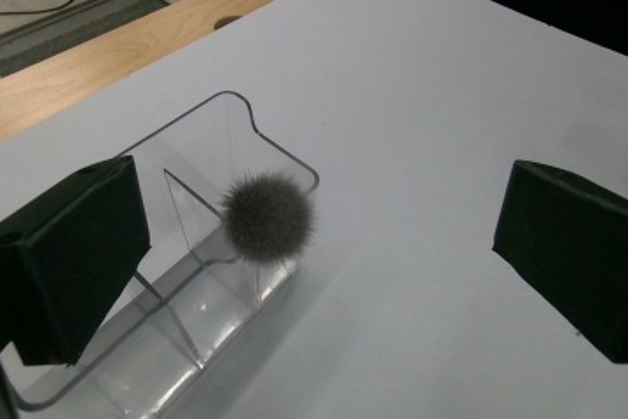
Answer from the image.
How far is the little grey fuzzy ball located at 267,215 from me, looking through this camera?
106 millimeters
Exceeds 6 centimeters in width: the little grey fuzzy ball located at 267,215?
no
